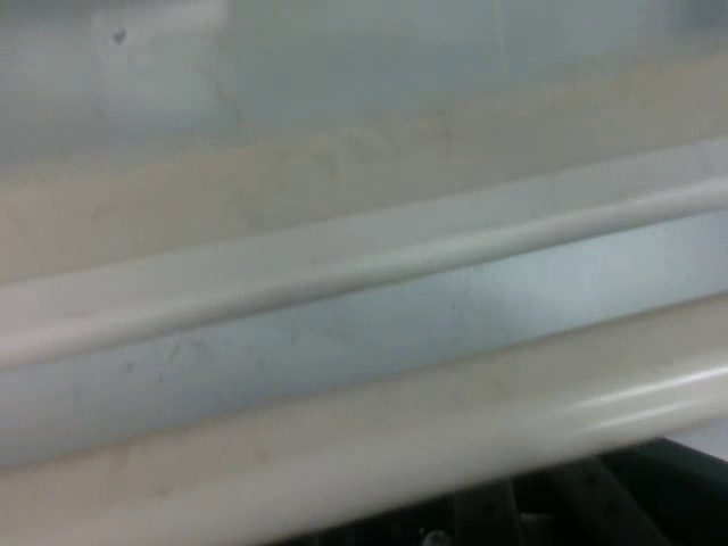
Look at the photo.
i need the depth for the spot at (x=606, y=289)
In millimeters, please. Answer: That's 276 mm.
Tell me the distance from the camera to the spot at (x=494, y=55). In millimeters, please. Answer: 291 mm.
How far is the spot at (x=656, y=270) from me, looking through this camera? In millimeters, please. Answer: The spot at (x=656, y=270) sits about 279 mm away.
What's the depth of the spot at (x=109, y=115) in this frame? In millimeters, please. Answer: Maybe 278 mm.
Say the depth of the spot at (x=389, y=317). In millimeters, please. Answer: Roughly 270 mm.
